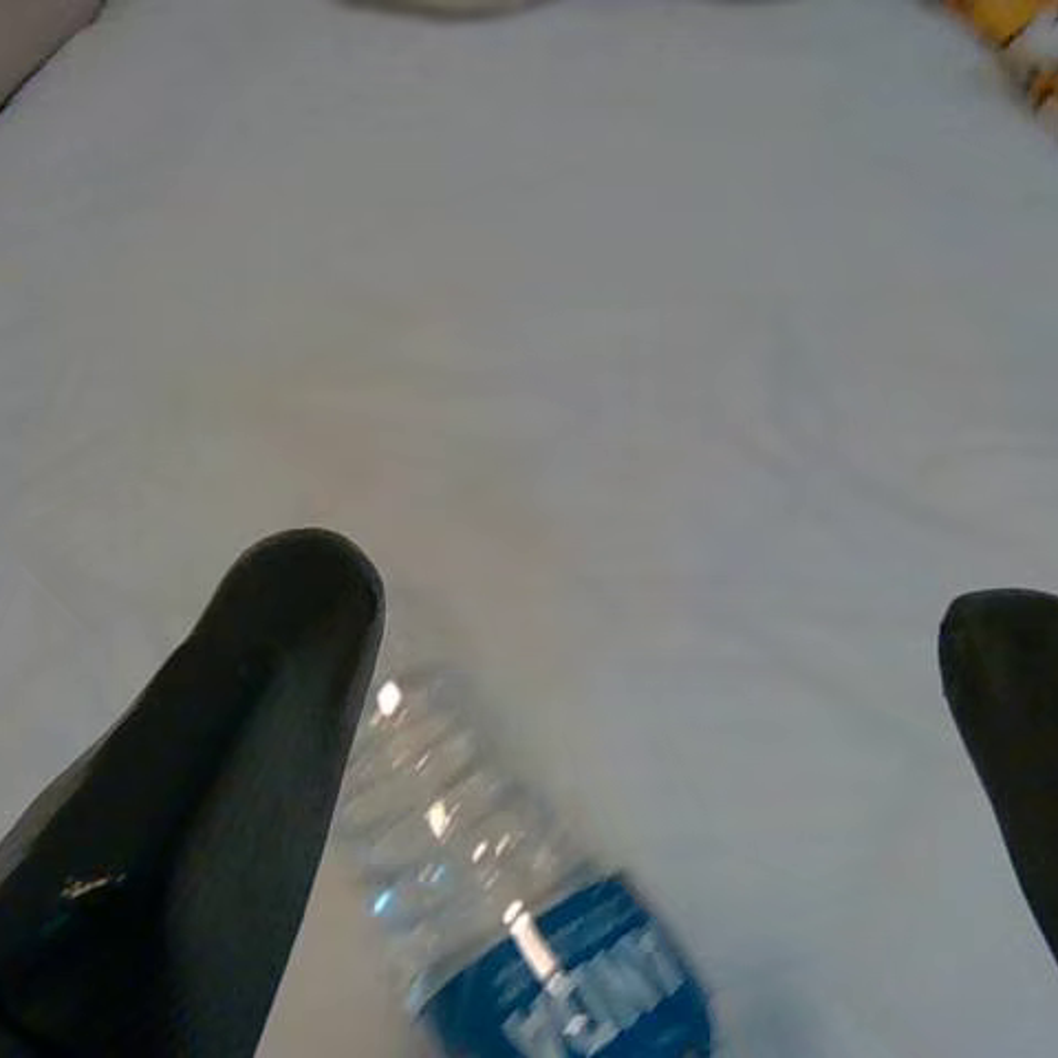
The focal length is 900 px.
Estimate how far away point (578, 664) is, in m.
0.30
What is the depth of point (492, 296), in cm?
46.5
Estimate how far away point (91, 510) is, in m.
0.35
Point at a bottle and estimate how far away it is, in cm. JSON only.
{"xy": [530, 953], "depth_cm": 20.1}
